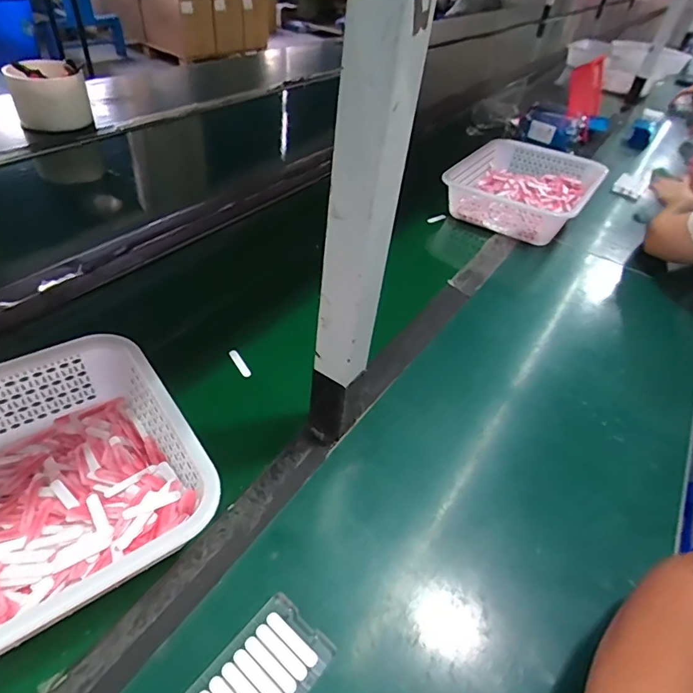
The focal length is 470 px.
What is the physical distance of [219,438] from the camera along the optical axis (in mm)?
549

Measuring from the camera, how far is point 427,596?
42.8 centimetres

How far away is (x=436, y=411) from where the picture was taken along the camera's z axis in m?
0.60

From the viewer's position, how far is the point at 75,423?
0.51m

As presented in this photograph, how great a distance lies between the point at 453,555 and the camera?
1.518ft

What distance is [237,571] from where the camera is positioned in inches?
16.32

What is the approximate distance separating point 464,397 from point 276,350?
0.25 metres

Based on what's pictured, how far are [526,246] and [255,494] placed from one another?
746 mm

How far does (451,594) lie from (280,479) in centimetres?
19.7

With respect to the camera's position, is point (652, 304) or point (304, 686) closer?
point (304, 686)

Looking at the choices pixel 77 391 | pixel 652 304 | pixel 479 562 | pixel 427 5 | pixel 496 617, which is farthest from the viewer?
pixel 652 304

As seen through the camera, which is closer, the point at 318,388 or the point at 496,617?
the point at 496,617

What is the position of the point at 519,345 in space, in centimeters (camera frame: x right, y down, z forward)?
(27.2, -0.1, 75.4)

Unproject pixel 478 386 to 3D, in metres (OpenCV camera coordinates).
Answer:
(0.181, 0.056, 0.652)

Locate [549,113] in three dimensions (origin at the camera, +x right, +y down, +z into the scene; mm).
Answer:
(649, -746, 1541)

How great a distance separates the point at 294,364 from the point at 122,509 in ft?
0.84

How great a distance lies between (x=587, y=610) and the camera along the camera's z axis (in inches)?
17.52

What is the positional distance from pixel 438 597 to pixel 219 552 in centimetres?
20.5

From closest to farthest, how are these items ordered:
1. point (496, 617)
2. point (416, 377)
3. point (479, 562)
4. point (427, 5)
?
point (427, 5) < point (496, 617) < point (479, 562) < point (416, 377)

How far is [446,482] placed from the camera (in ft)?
1.73

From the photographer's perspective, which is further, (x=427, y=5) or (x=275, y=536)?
(x=275, y=536)

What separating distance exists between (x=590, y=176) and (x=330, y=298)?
1.01 m

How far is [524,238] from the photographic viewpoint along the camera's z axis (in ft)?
3.16
